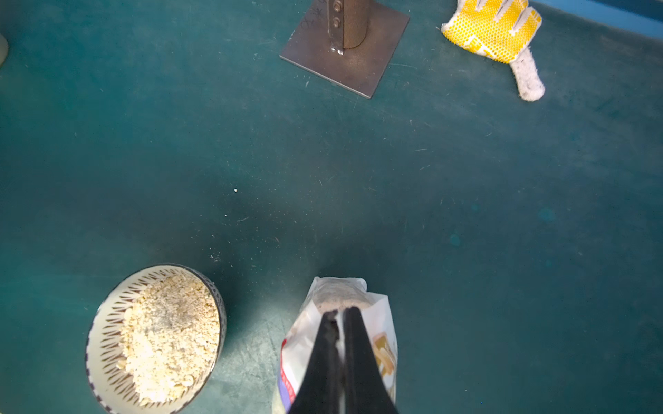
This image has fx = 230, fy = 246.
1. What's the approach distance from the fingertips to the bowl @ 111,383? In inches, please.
1.9 in
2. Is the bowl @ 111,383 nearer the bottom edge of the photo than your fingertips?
Yep
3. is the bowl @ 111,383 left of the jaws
Yep
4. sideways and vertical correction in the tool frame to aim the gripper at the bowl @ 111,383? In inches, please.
7.5 in to the left, 5.3 in down
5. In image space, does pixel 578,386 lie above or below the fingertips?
Below
